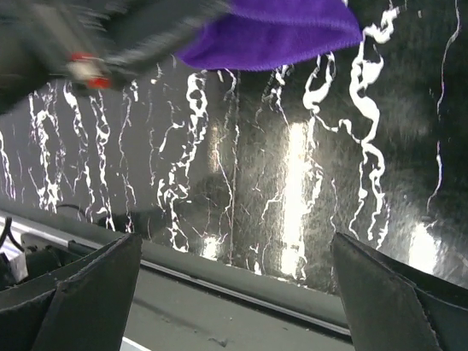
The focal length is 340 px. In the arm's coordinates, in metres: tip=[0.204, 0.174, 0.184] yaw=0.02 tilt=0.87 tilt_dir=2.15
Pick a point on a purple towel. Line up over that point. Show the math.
Purple towel: pixel (274, 28)
Going straight down, the gripper lands at: (341, 191)
Error right in the picture: about -0.056 m
Error up in the picture: about 0.138 m
Picture right, in the arm's axes = (cos(yaw), sin(yaw)) = (cos(0.02), sin(0.02)) = (1.000, 0.020)
Picture up, in the arm's axes = (-sin(yaw), cos(yaw)) = (-0.020, 1.000)
Move = error right * picture right + error up * picture up = -0.056 * (1.000, 0.020) + 0.138 * (-0.020, 1.000) = (-0.059, 0.137) m
Target = tip + move = (0.204, 0.174) + (-0.059, 0.137) = (0.145, 0.311) m
Distance to move = sqrt((-0.059)^2 + 0.137^2) = 0.149 m
Lined up before moving (within 0.02 m)? 0.149 >= 0.02, so no
